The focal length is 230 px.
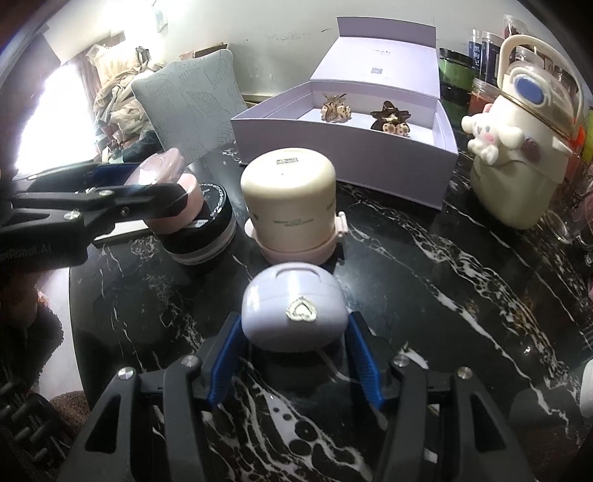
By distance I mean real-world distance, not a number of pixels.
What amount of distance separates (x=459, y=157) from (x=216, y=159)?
335 millimetres

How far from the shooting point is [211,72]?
0.637 m

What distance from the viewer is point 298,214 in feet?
0.368

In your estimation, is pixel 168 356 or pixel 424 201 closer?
pixel 168 356

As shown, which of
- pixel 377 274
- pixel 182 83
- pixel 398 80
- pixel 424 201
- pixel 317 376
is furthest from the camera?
pixel 182 83

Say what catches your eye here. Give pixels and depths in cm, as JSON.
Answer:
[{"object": "lilac egg-shaped case", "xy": [294, 309], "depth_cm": 8.9}, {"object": "black marble table", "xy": [426, 281], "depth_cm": 13.8}, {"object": "black jar", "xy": [201, 232], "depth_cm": 14.8}]

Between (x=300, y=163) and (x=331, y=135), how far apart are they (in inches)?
3.31

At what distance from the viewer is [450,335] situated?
0.370 feet

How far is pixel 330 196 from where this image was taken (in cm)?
11.5

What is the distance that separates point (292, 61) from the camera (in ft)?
1.969

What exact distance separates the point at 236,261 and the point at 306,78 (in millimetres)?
788

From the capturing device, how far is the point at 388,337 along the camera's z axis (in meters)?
0.120

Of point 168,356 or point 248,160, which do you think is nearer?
point 168,356

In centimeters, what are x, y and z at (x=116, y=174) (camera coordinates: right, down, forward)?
(-12.8, -5.9, 11.8)

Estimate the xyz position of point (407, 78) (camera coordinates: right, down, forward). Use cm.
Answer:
(18.8, -29.6, 25.6)

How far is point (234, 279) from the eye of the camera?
0.157m

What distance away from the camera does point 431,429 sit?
0.267 ft

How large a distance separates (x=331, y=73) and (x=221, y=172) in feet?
0.907
